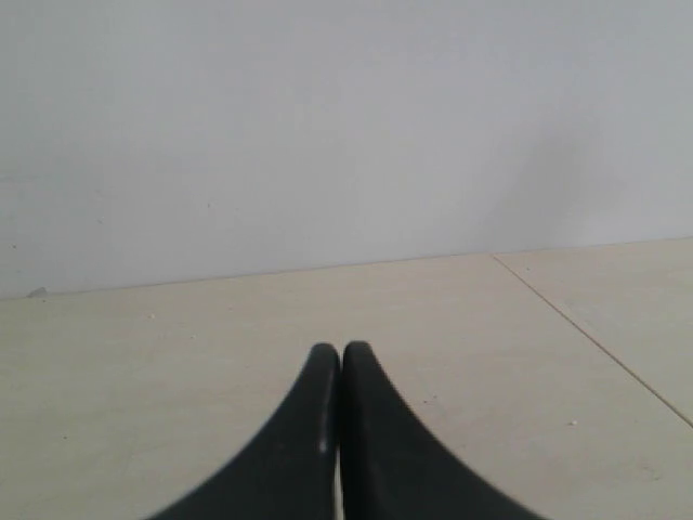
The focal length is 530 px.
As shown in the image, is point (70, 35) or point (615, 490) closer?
point (615, 490)

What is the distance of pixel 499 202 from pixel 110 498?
1.848 feet

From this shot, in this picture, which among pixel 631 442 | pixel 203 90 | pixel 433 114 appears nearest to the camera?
pixel 631 442

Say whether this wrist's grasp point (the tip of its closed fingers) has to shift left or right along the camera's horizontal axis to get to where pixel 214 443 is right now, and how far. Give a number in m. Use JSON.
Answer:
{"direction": "left", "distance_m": 0.097}

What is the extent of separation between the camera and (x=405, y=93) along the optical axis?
64.5cm

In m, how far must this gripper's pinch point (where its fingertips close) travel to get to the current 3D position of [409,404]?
0.34

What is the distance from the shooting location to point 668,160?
29.41 inches

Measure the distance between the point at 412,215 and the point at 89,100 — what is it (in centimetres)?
40.5

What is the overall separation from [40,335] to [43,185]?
0.17 metres

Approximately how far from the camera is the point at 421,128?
665 millimetres

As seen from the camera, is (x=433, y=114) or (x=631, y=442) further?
(x=433, y=114)

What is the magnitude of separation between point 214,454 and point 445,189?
1.457ft

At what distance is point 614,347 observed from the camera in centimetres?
52.2

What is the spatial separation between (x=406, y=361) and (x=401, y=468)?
44.4 centimetres

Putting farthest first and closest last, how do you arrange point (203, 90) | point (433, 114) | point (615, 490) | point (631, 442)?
point (433, 114)
point (203, 90)
point (631, 442)
point (615, 490)

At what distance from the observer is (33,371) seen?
1.639ft

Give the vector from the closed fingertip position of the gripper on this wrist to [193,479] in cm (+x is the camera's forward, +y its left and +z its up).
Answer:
(25.2, 10.4, -13.5)

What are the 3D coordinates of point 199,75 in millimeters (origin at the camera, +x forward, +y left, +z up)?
(595, 161, 181)

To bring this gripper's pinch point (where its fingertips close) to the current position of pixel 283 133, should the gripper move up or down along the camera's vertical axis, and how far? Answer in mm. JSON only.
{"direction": "up", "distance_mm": 157}

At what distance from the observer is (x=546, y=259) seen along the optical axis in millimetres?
733

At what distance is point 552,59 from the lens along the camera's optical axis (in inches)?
25.90

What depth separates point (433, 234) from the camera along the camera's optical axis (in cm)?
72.6

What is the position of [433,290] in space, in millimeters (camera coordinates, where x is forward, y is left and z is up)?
(643, -107, -63)

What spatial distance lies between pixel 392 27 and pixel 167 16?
0.24m

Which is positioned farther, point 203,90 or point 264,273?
point 264,273

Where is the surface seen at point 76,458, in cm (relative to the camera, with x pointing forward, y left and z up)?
(39.2, 19.5, -16.0)

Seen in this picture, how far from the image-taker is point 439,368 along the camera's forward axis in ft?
1.61
